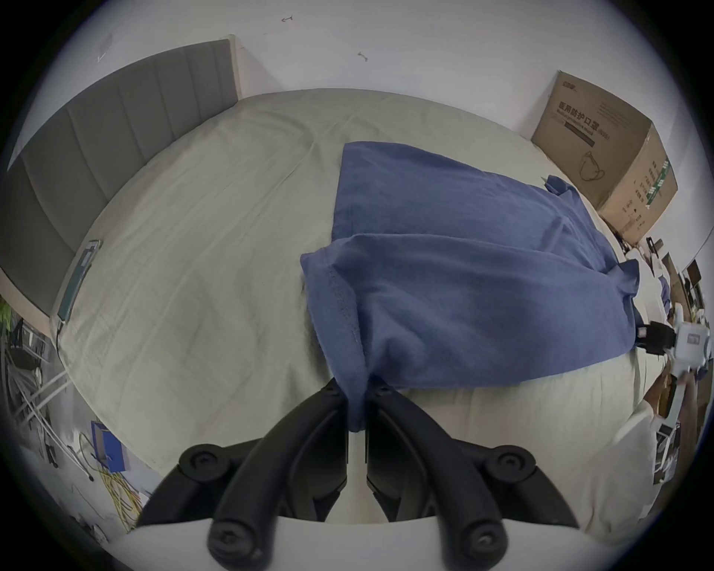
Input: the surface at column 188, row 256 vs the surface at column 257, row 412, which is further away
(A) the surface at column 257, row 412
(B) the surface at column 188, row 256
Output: (B) the surface at column 188, row 256
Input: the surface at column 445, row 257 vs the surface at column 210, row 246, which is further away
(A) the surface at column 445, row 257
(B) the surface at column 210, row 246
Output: (B) the surface at column 210, row 246
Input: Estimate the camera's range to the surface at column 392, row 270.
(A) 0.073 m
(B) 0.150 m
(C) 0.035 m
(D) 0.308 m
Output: (B) 0.150 m
